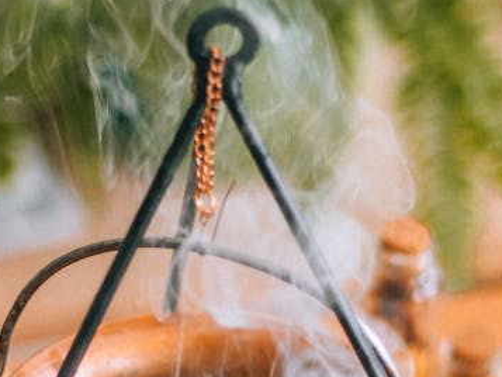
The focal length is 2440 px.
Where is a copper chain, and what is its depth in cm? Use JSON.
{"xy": [207, 137], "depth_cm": 84.0}
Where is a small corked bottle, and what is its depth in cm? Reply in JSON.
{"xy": [408, 298], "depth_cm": 108.3}
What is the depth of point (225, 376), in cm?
96.4
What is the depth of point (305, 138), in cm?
126.5
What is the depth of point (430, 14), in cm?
126.6
